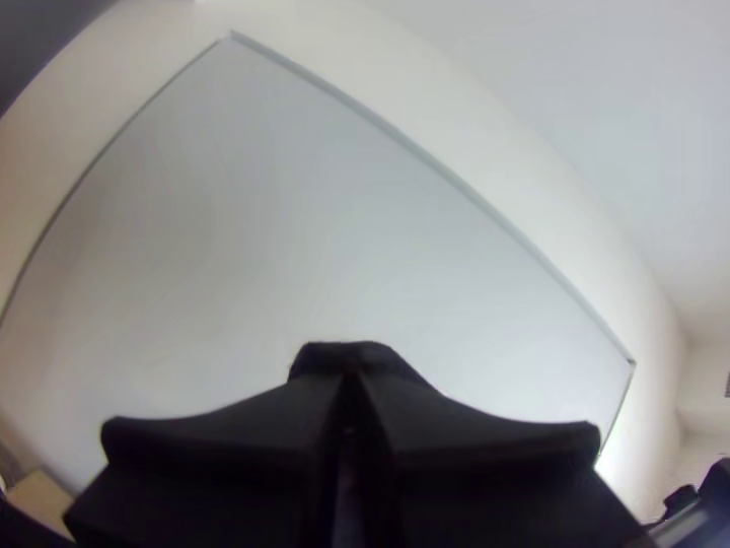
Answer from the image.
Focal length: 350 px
Determine whether the grey-edged panel at x=292, y=232 or point x=619, y=425 is closer to the camera.
the grey-edged panel at x=292, y=232
Which is the more distant of point x=441, y=360 and point x=632, y=293?
point x=632, y=293
From the camera, how far is point x=364, y=266?
32.6 in
In this picture, how far from the camera is point x=577, y=212?
41.7 in
Give the depth of point x=191, y=39 relative to the camera.
31.4 in
Tell me the distance between the camera and point x=393, y=61.
37.2 in
how far point x=441, y=360 from the grey-edged panel at x=292, y=232
18.8 in
